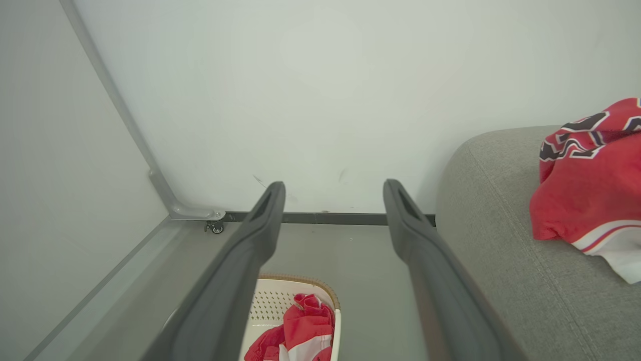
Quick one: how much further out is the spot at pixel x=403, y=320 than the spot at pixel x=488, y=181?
161 millimetres
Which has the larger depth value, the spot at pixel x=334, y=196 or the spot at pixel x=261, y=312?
the spot at pixel x=334, y=196
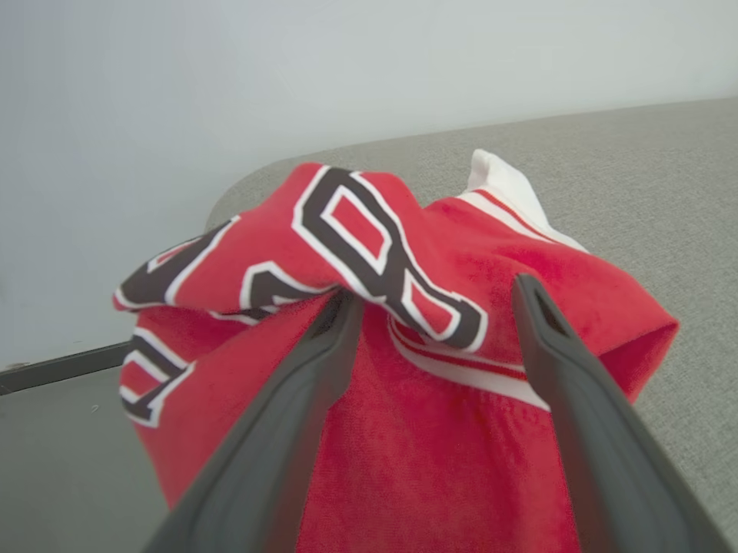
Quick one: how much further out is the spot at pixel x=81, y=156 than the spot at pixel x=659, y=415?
217 millimetres
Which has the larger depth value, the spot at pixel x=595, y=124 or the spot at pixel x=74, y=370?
the spot at pixel x=74, y=370
